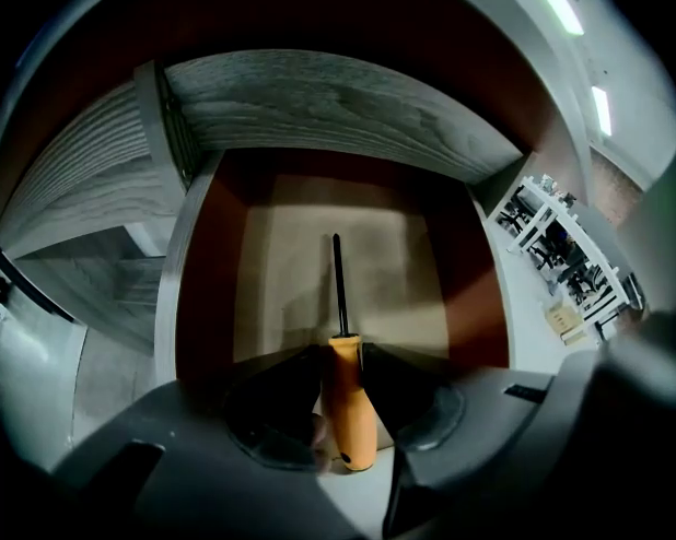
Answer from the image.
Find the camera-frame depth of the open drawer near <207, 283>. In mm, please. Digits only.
69
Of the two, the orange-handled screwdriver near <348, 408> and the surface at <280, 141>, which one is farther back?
orange-handled screwdriver near <348, 408>
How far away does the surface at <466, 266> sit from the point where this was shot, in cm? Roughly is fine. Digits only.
11
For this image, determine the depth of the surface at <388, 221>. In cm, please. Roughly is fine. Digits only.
15
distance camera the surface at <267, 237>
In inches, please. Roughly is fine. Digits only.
5
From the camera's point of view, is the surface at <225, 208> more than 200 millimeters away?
no
